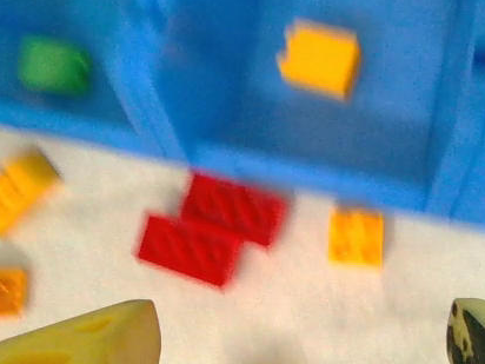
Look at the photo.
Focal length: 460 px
Which direction, right or left as seen in the image, should the green brick located at (55,67) be nudged to get it farther from the yellow-orange lego located at (356,232)? Answer: Left
With x increasing to the right across the image, is the x-coordinate of the yellow-orange lego located at (356,232) greater than that of the green brick located at (55,67)? Answer: Yes
